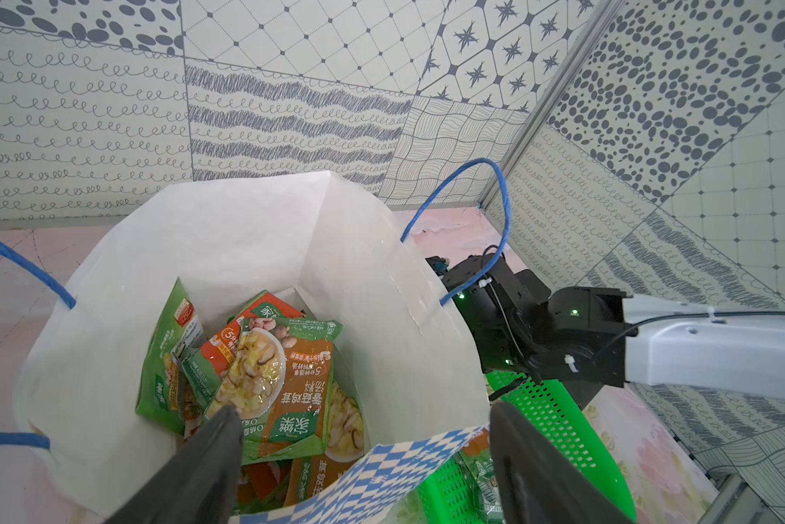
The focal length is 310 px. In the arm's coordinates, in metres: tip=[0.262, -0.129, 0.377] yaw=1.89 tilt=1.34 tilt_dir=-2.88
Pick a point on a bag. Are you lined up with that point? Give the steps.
Bag: at (326, 247)
Where the gripper would land if lowered vertically: (317, 505)
Offset right in the image ≈ -0.008 m, after correcting for the viewing angle (in raw pixels, the point is right of the landing spot)
Offset up in the image ≈ 0.257 m
Image right, in the arm's axes = (cos(yaw), sin(yaw)) = (cos(1.89), sin(1.89)) = (-0.314, 0.949)
Image up, in the arm's axes = (-sin(yaw), cos(yaw)) = (-0.949, -0.314)
Move = offset right × image right + offset up × image up = -0.008 × (-0.314, 0.949) + 0.257 × (-0.949, -0.314) = (-0.241, -0.088) m
Goal = tip + move = (0.262, -0.129) + (-0.241, -0.088) = (0.021, -0.217) m
Distance to move = √((-0.241)² + (-0.088)²) = 0.257 m
Lined up (within 0.02 m)? 0.257 ≥ 0.02, so no
